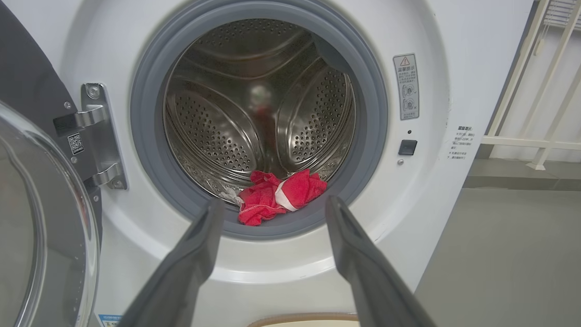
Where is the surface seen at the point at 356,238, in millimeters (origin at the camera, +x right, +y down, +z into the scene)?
(21, 23, 78)

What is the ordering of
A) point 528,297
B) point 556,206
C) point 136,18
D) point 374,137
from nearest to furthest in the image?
1. point 136,18
2. point 374,137
3. point 528,297
4. point 556,206

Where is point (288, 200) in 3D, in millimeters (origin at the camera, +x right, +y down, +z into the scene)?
(-3, 65, 432)

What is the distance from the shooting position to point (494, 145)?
1.51 metres

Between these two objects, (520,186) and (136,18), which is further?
(520,186)

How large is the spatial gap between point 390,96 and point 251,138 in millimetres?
441

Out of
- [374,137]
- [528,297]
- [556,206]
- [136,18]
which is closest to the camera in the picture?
[136,18]

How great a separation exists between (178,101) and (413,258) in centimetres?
64.5

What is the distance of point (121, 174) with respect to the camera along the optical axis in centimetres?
33.0

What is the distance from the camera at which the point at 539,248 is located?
0.93 meters

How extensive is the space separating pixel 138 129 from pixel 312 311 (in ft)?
1.40

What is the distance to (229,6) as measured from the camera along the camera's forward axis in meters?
0.28

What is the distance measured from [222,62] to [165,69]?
36.4 cm

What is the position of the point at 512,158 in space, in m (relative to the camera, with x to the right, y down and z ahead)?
(1.338, -0.028, 1.555)

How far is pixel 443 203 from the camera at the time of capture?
393 mm

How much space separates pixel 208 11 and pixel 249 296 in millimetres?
427

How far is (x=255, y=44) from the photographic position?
61.6 centimetres

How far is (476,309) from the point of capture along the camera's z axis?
0.66m

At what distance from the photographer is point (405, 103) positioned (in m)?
0.34

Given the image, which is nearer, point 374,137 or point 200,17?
point 200,17

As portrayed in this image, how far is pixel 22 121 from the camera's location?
0.465 ft

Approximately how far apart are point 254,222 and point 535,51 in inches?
65.55

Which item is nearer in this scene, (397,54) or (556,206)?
(397,54)
